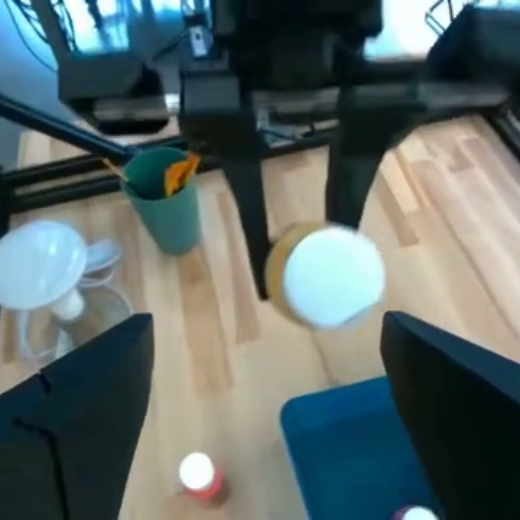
**Question:** If the camera were focused on the paint bottle at (202,481), would switching to the white cap at (334,266) mean focusing nearer?
(A) no
(B) yes
**Answer:** B

**Question:** Would a rightward swipe starting at the paint bottle at (202,481), as seen by the camera, head toward the white cap at (334,266)?
(A) no
(B) yes
**Answer:** B

**Question:** Moving straight at a fixed speed, which of the white cap at (334,266) or the paint bottle at (202,481) would take the camera fewer seconds to touch?
(A) the white cap
(B) the paint bottle
**Answer:** A

**Question:** If a tracker's offset is estimated x minus true x (rightward positive), and it put the estimate on the white cap at (334,266) when the truth was the paint bottle at (202,481), is the offset negative or positive?
(A) positive
(B) negative
**Answer:** A

